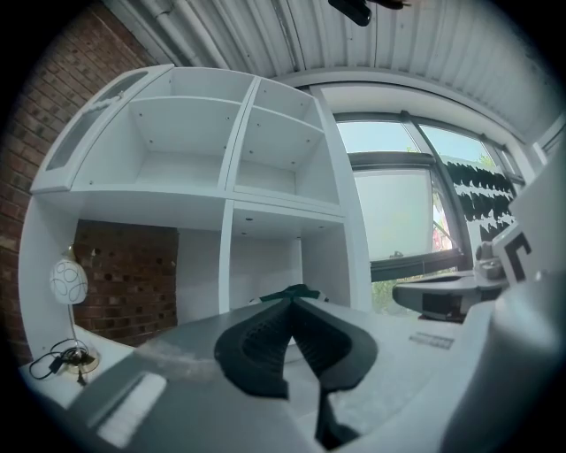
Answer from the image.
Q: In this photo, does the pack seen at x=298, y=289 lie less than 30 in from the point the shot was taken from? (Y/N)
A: Y.
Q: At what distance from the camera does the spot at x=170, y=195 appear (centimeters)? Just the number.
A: 18.2
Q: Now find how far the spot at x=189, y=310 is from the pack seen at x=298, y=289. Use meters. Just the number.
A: 0.785
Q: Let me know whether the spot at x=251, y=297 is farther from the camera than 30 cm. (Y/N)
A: Y.
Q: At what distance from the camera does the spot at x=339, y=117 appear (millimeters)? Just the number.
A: 1083
